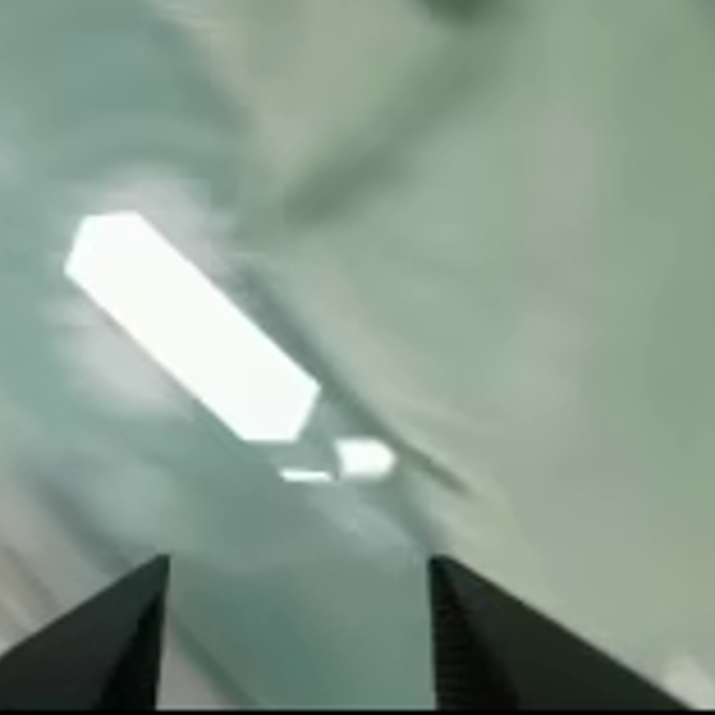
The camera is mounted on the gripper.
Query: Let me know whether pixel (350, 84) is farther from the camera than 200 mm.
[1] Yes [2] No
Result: [1] Yes
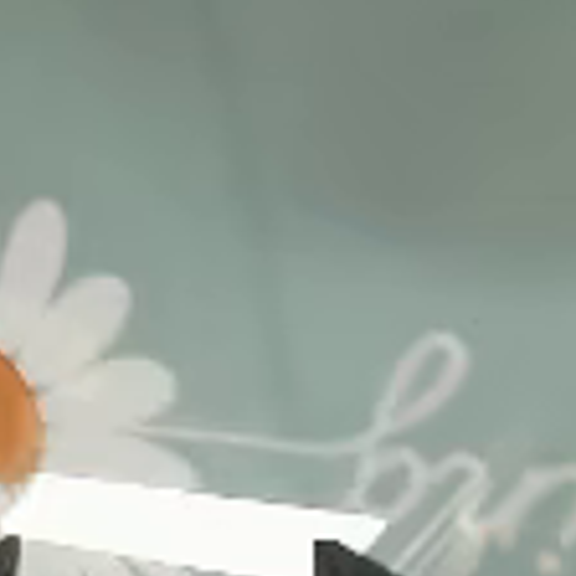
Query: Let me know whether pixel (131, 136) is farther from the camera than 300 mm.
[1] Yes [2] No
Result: [2] No
